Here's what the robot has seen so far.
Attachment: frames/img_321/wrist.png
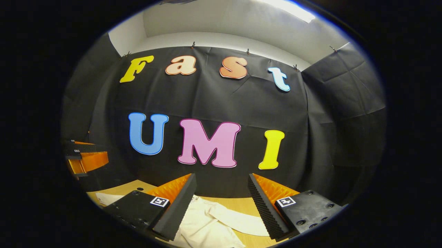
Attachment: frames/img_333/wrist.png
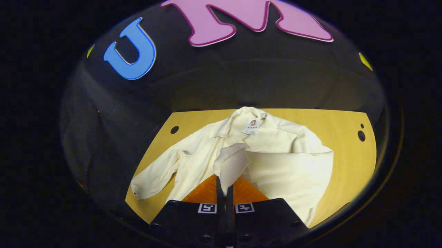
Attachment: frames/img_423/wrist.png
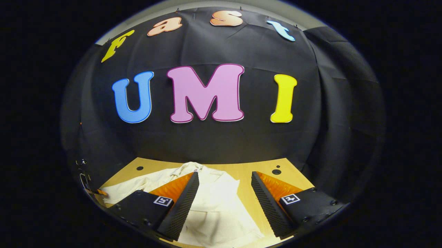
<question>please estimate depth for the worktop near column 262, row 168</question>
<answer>58.9 cm.</answer>
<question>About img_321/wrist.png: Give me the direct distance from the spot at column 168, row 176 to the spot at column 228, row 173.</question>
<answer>Close to 41.1 cm.</answer>
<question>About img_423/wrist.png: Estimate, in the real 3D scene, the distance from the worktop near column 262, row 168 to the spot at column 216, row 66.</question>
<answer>They're about 67.5 cm apart.</answer>
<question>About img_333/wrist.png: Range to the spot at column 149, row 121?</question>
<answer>61.9 cm, roughly.</answer>
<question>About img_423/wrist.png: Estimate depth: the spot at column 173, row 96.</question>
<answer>Looks like 46.8 cm.</answer>
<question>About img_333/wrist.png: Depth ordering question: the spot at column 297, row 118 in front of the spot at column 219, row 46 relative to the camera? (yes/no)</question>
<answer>no</answer>
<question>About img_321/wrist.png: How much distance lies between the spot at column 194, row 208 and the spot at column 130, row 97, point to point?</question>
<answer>They're about 94.7 cm apart.</answer>
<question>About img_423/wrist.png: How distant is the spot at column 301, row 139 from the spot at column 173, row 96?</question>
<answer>Best guess: 83.2 cm.</answer>
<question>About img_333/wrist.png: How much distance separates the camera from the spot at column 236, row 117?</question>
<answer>I'd say 42.9 cm.</answer>
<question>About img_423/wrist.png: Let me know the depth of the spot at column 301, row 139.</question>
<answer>It's 62.4 cm away.</answer>
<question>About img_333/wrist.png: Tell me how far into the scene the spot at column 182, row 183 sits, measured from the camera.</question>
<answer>The depth is 30.0 cm.</answer>
